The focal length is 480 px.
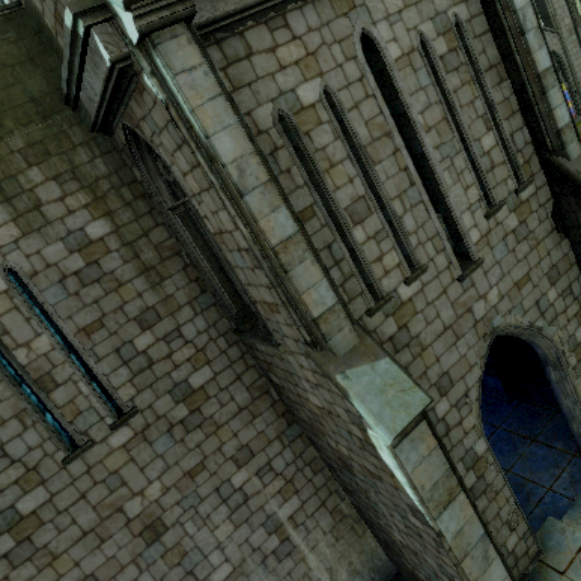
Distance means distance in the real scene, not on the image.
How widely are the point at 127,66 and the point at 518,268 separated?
8.00 metres

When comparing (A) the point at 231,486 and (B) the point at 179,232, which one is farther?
(A) the point at 231,486

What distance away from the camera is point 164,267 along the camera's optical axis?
10.00 m

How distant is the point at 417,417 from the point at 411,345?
1570mm

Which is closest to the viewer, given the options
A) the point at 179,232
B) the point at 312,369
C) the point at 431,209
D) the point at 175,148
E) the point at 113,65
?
the point at 113,65

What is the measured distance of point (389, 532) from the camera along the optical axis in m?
10.3

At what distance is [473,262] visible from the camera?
29.9 ft

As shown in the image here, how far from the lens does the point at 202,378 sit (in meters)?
10.4

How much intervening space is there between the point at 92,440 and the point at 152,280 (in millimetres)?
3248

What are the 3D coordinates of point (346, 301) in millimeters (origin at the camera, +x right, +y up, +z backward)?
(949, -179, -7904)

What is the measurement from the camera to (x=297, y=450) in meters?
11.1

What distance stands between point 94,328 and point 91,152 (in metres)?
3.34

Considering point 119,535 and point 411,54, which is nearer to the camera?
point 411,54

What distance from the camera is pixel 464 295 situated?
29.7ft

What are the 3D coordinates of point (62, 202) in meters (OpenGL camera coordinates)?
(-4.18, 1.64, -9.15)

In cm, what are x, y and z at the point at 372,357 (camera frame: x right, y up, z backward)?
(127, -102, -731)

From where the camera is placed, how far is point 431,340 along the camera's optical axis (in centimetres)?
874

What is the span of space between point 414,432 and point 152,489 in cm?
563

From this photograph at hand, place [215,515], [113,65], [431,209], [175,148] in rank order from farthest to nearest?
1. [215,515]
2. [431,209]
3. [175,148]
4. [113,65]

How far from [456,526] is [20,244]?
29.2ft

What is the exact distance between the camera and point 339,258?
7821 mm

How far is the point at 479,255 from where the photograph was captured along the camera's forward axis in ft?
30.1

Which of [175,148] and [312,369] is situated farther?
[312,369]
